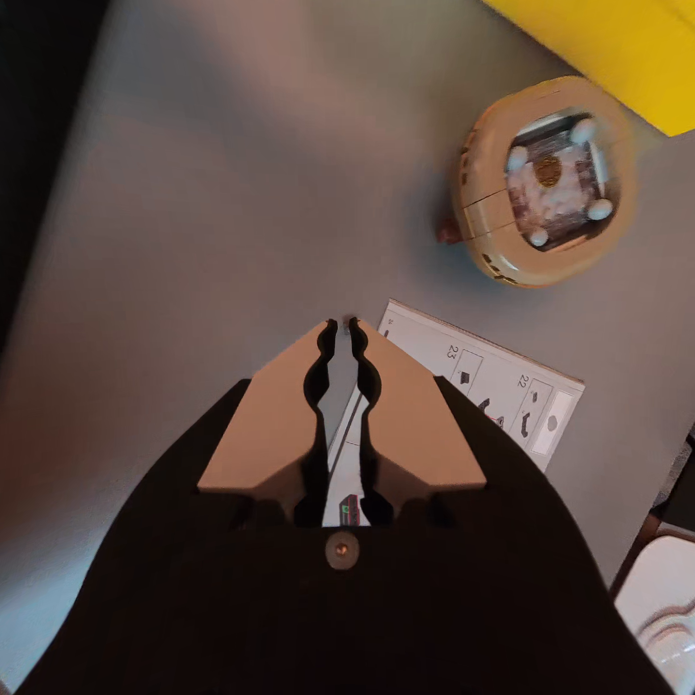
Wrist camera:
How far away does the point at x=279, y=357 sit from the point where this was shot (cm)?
Close to 10.6 centimeters.
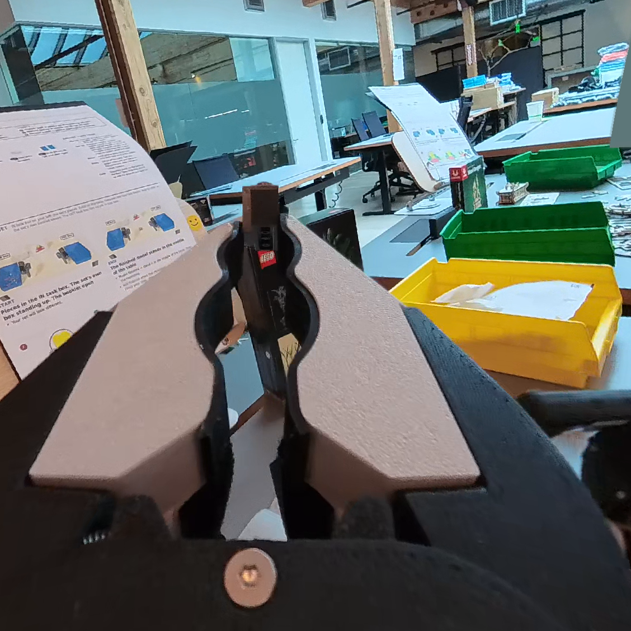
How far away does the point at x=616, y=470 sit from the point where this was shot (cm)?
Close to 38.2 centimeters.
